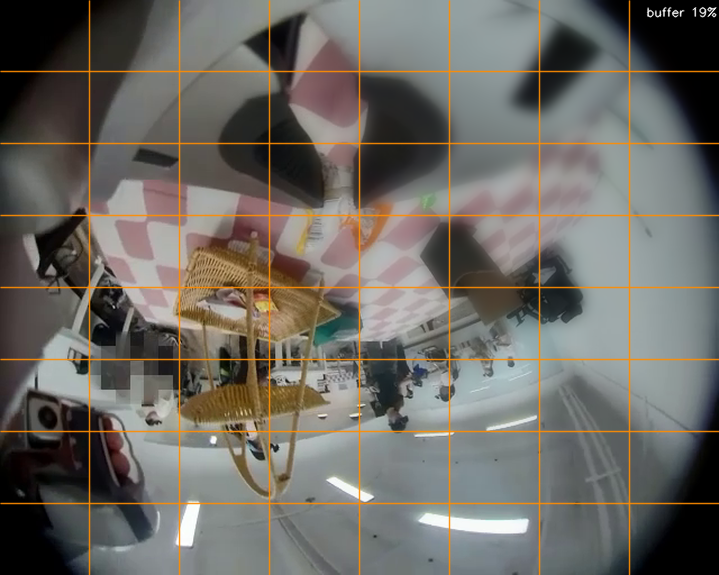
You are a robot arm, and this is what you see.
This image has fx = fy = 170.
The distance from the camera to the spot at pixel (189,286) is 0.7 ft.
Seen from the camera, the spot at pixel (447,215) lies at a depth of 0.8 ft.
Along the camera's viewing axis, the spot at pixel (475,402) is 11.6 ft out.
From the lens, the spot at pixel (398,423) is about 4.7 ft away.
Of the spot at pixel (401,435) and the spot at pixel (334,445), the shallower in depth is the spot at pixel (334,445).
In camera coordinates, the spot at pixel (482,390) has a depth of 11.6 ft.
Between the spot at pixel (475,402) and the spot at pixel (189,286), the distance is 19.4 ft.
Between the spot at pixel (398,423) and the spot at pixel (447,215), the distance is 6.3 ft.
